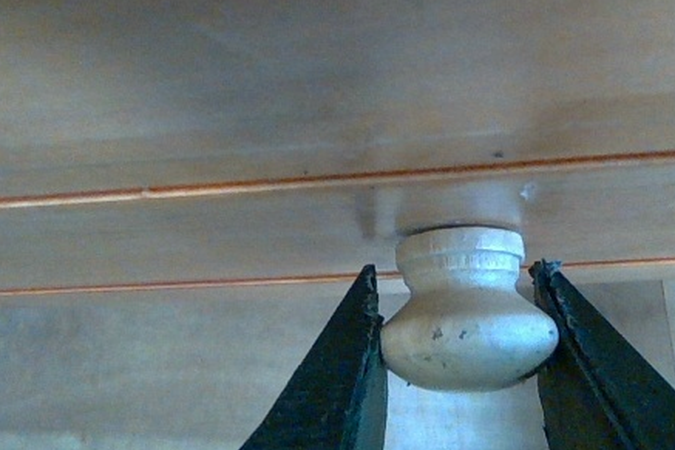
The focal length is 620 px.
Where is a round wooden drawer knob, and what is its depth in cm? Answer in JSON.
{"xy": [468, 330], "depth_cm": 7.6}
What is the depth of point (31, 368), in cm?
43.3
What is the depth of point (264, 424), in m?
0.07
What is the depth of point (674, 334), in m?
0.38
